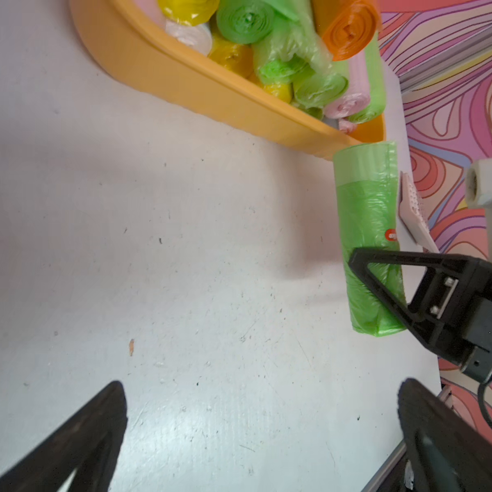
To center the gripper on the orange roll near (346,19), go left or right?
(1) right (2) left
1
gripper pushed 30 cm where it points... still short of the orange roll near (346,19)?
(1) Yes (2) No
2
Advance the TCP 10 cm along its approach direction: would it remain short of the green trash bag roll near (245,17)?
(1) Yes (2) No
1
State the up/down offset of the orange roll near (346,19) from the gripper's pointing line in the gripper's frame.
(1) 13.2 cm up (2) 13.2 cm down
1
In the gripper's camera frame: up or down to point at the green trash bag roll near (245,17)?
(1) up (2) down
1
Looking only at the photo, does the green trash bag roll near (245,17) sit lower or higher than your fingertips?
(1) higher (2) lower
1
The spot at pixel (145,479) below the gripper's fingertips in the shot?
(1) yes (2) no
1
